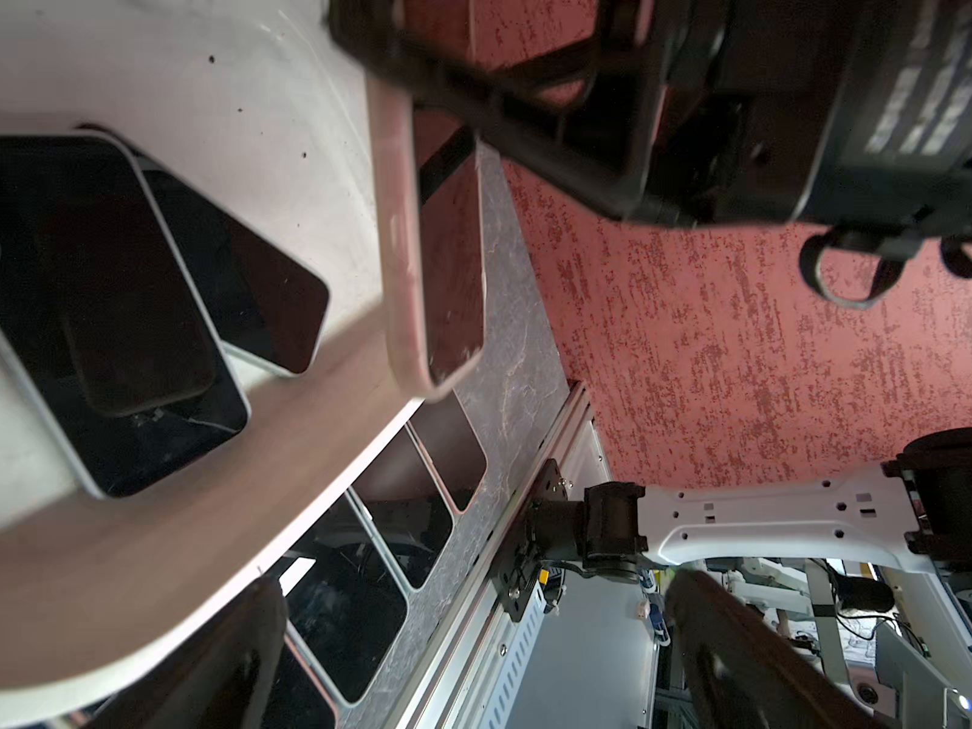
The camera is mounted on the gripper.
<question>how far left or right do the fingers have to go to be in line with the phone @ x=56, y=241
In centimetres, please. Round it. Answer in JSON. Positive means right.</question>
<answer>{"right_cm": -18}</answer>
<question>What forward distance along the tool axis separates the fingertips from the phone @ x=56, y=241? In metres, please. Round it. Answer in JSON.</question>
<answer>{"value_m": 0.11}</answer>
